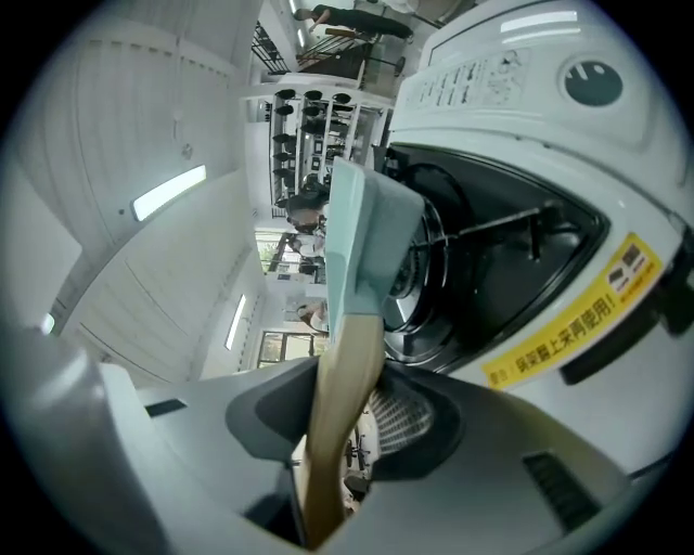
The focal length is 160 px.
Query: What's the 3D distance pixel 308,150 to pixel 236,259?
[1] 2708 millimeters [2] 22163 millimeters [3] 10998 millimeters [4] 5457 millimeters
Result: [1] 2708 millimeters
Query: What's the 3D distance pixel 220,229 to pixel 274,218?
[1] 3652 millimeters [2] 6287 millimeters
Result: [2] 6287 millimeters
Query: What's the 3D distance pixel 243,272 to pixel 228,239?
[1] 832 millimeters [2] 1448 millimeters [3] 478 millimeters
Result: [1] 832 millimeters
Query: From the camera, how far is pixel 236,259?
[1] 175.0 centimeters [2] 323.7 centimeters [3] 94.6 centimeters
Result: [2] 323.7 centimeters
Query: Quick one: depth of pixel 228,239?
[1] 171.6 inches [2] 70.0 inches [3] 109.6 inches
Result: [3] 109.6 inches
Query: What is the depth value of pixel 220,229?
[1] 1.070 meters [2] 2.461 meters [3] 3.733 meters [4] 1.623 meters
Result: [2] 2.461 meters
